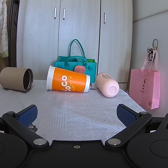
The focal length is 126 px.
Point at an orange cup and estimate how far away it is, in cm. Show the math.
Pixel: (68, 82)
Edges: (47, 77), (89, 84)
Size in the image = sqrt((89 - 47)^2 + (84 - 77)^2) = 43 px
True size ≈ 13.5 cm
Depth = focal length * true size / size in the image = 126 * 13.5 / 43 = 39.6 cm
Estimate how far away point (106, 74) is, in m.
0.448
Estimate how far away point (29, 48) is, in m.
0.957
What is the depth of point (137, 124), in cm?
6.9
